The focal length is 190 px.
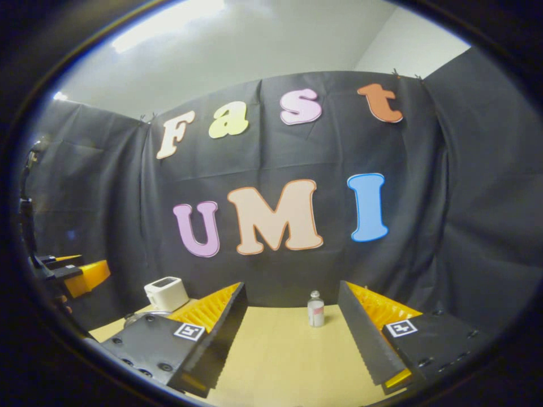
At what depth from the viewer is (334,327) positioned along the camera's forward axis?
49.8 cm

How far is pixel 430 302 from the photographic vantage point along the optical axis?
48.9 cm

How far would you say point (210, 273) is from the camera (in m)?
0.772

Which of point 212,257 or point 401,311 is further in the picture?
point 212,257

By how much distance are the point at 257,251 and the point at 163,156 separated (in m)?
0.728

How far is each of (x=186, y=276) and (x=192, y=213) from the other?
394mm

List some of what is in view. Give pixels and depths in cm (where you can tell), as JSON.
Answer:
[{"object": "draped black cloth wall", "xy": [453, 226]}, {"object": "bottle", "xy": [315, 308], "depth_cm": 49.6}]

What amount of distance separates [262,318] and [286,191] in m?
0.622

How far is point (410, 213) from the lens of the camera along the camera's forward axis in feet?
1.825

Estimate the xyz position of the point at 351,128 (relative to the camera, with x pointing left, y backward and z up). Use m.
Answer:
(-0.307, -0.613, 0.343)

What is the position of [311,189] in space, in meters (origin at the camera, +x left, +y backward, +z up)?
(-0.147, -0.652, 0.058)

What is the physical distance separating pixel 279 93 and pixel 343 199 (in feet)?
1.952

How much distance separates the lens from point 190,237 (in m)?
0.786

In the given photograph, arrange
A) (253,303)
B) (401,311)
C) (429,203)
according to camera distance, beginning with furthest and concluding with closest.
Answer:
(253,303), (429,203), (401,311)

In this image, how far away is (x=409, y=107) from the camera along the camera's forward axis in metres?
0.539

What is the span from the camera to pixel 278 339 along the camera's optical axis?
0.477 meters

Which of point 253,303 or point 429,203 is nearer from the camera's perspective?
point 429,203

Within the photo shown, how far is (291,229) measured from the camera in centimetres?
66.7
